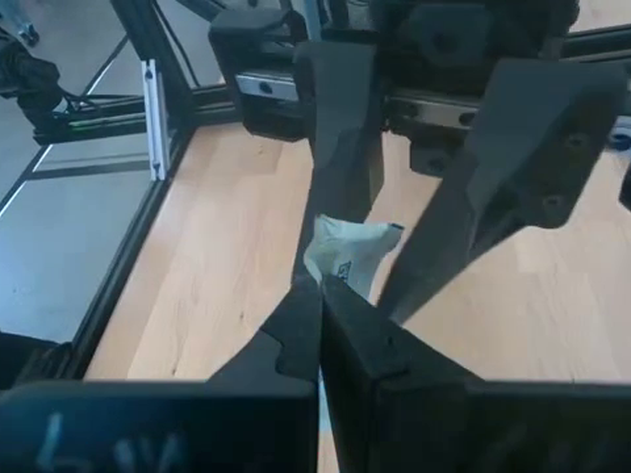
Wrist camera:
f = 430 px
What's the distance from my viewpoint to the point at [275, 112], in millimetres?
approximately 189 millimetres
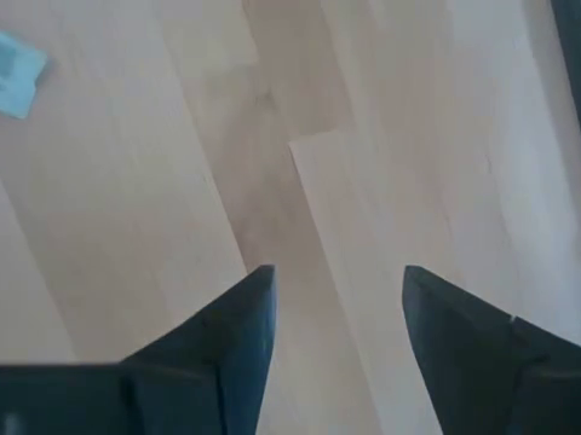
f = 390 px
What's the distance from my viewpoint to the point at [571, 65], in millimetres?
approximately 300 millimetres
